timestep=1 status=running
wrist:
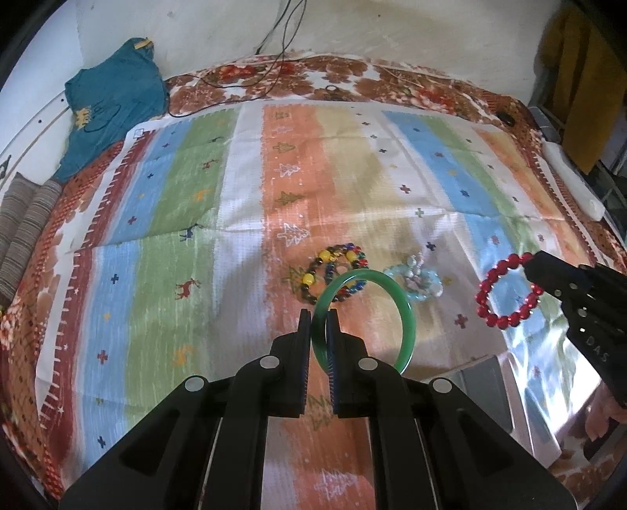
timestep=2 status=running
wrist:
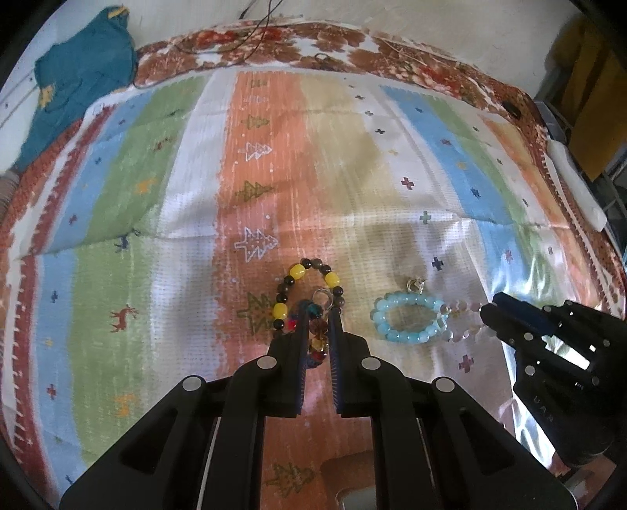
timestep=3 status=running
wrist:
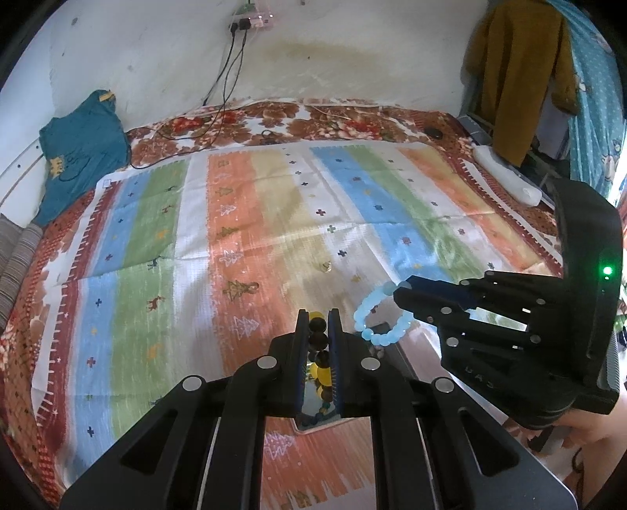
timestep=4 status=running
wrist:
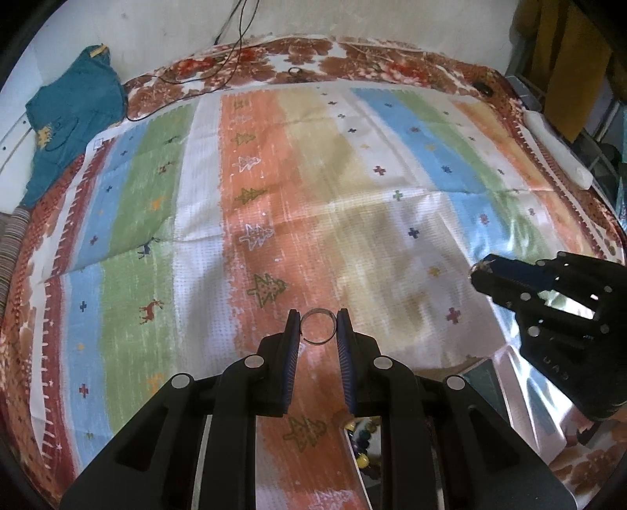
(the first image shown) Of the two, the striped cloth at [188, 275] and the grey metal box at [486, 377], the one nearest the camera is the grey metal box.
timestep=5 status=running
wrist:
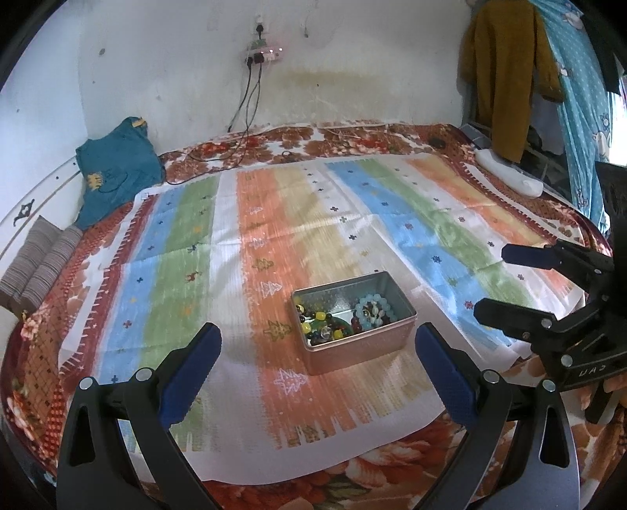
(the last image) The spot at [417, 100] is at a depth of 40.6 in.
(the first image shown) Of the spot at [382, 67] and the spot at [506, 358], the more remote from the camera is the spot at [382, 67].
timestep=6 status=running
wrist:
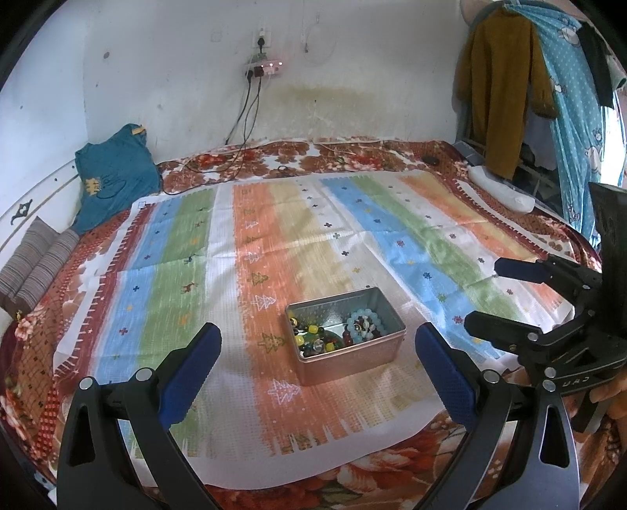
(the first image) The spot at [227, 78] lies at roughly 23.4 in from the camera.
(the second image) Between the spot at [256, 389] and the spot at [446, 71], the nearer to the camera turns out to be the spot at [256, 389].
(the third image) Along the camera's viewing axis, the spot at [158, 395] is 8.7 in out.
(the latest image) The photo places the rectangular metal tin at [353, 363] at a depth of 11.0 in.
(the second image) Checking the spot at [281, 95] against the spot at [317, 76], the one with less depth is the spot at [281, 95].
